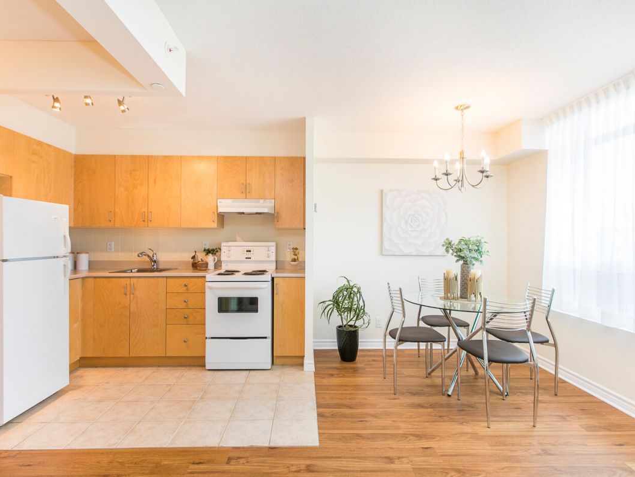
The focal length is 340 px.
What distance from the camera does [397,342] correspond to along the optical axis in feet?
9.61

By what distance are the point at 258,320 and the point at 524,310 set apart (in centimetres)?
228

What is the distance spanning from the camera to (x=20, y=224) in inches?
92.8

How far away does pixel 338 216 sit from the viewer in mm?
4077

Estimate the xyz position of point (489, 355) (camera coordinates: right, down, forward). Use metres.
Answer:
(1.23, 0.84, 2.42)

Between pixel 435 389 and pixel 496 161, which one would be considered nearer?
pixel 435 389

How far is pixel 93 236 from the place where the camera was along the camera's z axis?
392cm

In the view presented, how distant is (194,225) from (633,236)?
12.8 feet

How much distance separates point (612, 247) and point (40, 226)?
438 centimetres

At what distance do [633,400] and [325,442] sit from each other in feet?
7.55

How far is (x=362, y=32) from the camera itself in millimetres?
2010

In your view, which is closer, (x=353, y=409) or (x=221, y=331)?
(x=353, y=409)

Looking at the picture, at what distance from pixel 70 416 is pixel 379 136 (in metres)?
3.78

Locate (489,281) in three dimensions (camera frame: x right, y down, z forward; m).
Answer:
(2.08, 0.52, 4.12)

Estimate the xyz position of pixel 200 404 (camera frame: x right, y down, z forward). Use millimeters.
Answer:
(-919, 1302, 2645)

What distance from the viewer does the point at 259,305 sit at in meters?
3.33

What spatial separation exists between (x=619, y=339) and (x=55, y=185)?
520 cm

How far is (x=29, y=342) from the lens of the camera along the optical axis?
2.43m

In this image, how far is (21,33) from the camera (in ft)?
6.64

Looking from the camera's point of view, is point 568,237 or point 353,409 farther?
point 568,237

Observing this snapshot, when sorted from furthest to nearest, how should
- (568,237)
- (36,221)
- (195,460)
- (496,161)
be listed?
(496,161)
(568,237)
(36,221)
(195,460)

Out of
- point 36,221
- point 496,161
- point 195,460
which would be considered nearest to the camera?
point 195,460

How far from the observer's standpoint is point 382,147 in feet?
12.6
